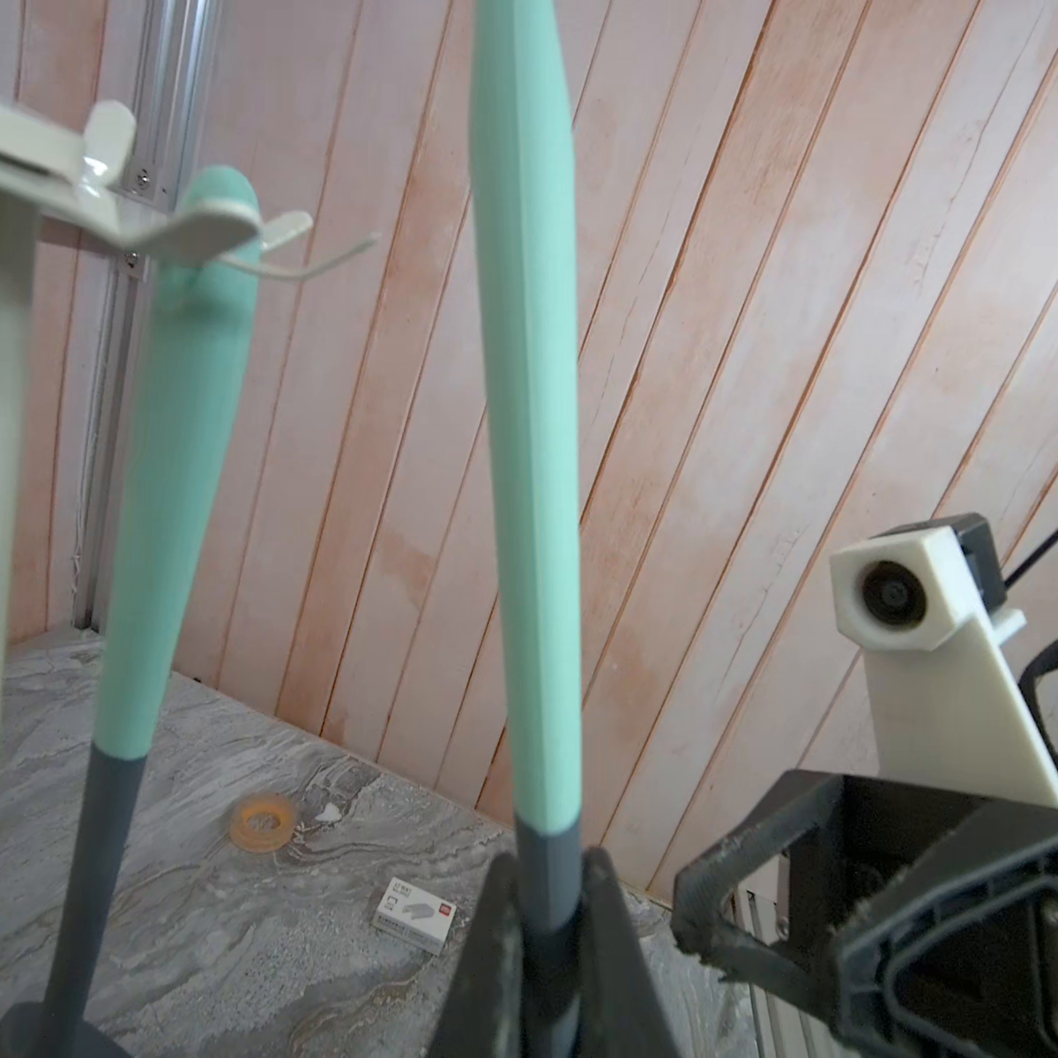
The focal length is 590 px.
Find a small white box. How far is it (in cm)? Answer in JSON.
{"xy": [413, 912], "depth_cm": 44.0}
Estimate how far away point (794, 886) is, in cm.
18.9
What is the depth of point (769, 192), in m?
0.478
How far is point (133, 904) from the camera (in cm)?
38.8
